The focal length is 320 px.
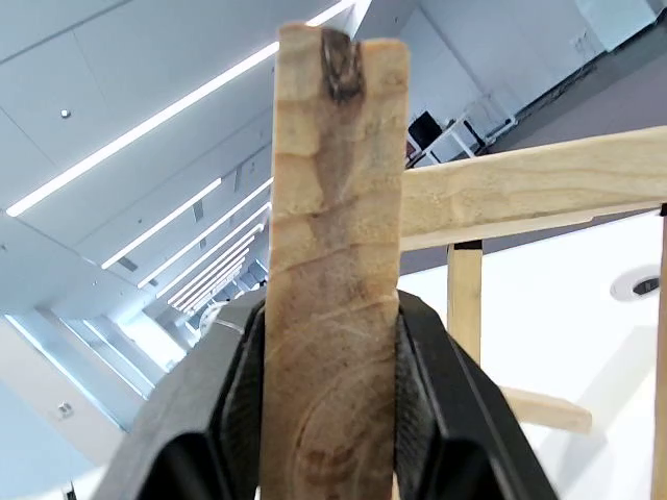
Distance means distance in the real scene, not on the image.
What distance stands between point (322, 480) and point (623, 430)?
25.4 centimetres

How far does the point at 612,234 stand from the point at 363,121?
1.527 feet

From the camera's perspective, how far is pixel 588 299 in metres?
0.333

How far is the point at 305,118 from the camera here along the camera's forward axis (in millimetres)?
70

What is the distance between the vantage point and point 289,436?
0.225ft

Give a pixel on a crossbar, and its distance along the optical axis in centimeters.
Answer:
[542, 408], 20.7 centimeters

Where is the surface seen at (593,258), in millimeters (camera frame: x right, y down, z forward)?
(313, -13, 378)

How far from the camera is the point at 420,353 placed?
0.061m

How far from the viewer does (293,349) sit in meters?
0.069

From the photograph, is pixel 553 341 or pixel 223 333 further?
pixel 553 341

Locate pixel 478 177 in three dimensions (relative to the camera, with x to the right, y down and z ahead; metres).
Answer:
(0.054, -0.034, 0.116)

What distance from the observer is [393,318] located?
7.2 centimetres

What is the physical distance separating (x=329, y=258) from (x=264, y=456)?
0.045m

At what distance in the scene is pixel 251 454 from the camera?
64mm

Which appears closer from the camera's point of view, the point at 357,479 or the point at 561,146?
the point at 357,479

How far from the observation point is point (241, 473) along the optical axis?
58 mm

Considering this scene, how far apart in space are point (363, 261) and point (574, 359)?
1.021 feet

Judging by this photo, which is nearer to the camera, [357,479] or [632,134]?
[357,479]
